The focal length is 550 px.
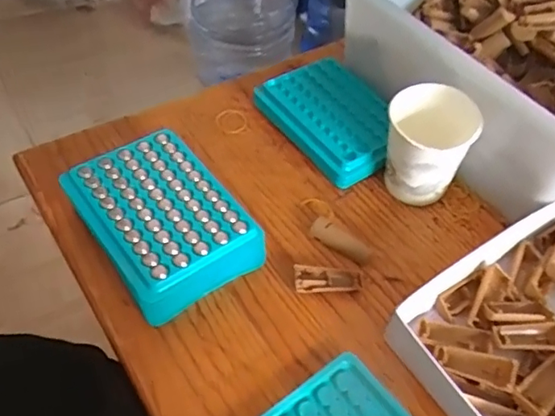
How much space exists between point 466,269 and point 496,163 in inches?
4.38

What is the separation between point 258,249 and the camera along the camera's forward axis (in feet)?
1.27

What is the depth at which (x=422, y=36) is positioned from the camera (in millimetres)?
440

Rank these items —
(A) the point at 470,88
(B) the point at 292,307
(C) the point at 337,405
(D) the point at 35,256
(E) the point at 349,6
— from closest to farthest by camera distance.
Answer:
1. (C) the point at 337,405
2. (B) the point at 292,307
3. (A) the point at 470,88
4. (E) the point at 349,6
5. (D) the point at 35,256

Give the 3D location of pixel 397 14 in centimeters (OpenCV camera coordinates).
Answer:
(10.0, -16.1, 45.5)

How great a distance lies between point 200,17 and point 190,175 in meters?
1.12

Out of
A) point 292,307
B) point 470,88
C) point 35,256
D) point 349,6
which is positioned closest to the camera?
point 292,307

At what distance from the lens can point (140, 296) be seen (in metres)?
0.35

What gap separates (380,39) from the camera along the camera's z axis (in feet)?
1.59

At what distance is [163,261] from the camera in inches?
13.99

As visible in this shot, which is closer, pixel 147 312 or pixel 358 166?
pixel 147 312

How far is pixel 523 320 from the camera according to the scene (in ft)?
1.22

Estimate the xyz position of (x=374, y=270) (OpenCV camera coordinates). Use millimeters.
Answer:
(73, 47, 409)

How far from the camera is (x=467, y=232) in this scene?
44.2 centimetres

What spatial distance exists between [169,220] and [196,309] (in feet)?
0.21

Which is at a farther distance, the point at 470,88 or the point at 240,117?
the point at 240,117

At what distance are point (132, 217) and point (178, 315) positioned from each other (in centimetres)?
7.4

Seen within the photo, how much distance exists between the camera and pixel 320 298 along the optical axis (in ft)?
1.27

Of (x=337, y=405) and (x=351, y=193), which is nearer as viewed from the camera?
(x=337, y=405)

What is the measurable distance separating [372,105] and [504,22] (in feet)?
0.51

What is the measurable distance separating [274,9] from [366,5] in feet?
2.60

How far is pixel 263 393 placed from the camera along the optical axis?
1.120 feet

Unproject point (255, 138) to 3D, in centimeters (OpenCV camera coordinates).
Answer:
(-1.9, -6.2, 49.1)
